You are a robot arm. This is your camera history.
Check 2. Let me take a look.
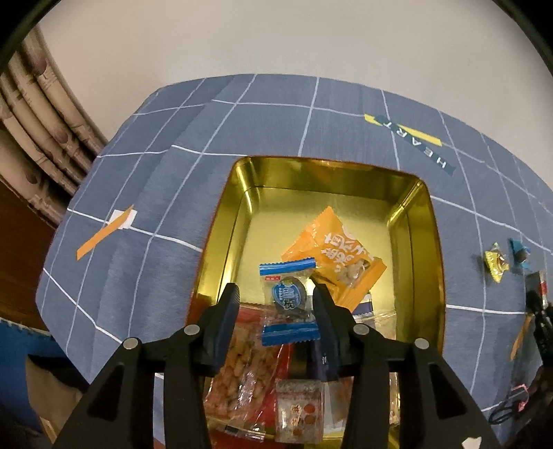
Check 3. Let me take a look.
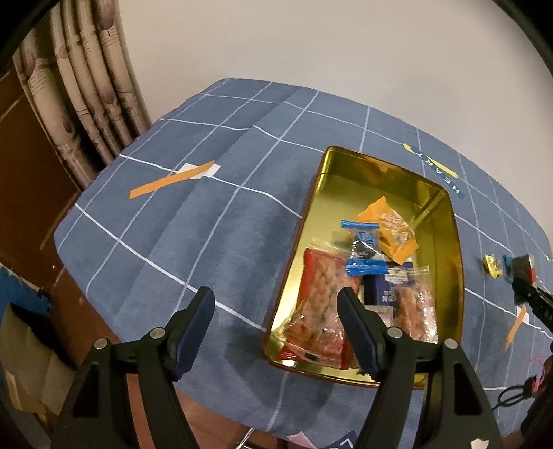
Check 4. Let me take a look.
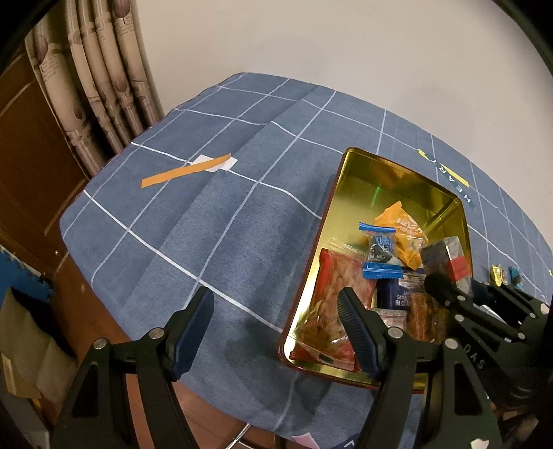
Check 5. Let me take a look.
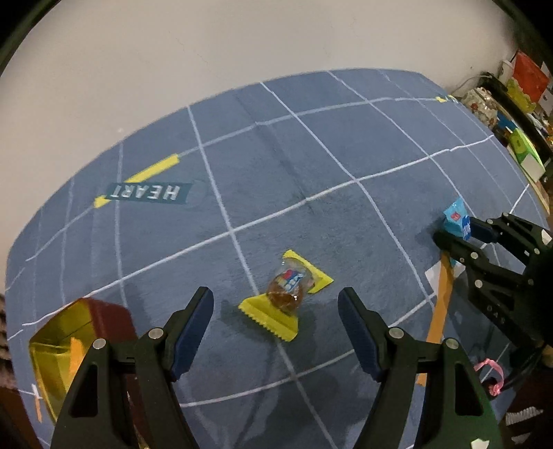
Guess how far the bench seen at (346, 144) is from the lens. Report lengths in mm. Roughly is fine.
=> 214 mm
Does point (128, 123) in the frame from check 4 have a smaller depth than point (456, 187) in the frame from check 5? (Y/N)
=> N
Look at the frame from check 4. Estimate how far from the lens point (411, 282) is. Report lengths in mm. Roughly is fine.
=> 179 mm
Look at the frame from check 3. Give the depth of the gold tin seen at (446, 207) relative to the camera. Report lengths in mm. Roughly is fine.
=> 205 mm
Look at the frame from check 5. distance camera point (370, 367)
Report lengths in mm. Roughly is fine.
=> 63 mm
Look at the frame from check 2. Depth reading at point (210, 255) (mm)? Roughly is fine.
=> 151 mm
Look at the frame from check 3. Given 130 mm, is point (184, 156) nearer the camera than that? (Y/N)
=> N
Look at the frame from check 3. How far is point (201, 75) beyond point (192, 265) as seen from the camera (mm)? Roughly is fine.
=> 297 mm
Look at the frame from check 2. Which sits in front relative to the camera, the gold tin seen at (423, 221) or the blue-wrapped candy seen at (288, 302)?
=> the blue-wrapped candy
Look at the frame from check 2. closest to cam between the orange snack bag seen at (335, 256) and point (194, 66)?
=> the orange snack bag seen at (335, 256)
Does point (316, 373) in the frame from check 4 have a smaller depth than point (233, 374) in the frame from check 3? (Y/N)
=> Y
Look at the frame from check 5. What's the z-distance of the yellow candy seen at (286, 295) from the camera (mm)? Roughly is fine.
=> 133 mm
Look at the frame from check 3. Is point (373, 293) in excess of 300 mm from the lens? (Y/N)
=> N
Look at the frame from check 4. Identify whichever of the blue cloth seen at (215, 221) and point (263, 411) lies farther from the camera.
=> the blue cloth seen at (215, 221)
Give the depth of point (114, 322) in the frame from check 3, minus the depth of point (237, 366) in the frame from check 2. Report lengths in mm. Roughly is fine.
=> 43 mm
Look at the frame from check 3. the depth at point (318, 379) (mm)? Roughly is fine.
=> 153 mm
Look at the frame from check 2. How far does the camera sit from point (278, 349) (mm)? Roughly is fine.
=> 133 mm
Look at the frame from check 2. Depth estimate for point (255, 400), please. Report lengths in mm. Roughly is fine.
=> 113 mm
